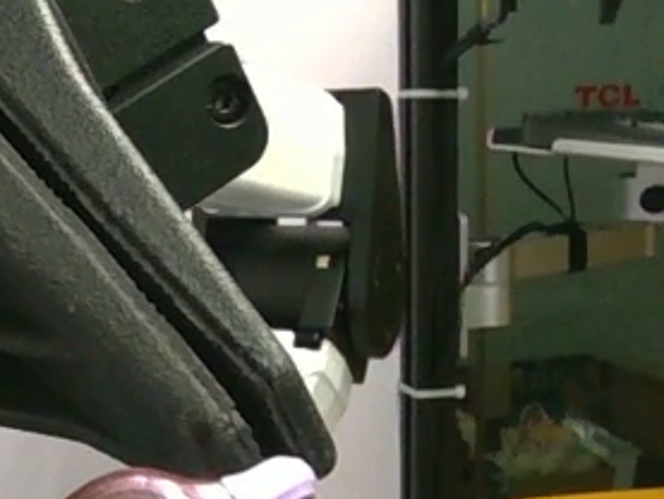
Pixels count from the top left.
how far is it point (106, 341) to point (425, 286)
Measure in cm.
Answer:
66.3cm
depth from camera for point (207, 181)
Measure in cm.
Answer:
16.3cm
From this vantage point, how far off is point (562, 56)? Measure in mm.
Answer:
2797mm
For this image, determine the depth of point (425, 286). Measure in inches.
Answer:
29.4in
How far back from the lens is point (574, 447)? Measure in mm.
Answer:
3039mm
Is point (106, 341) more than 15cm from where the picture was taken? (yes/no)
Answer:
No
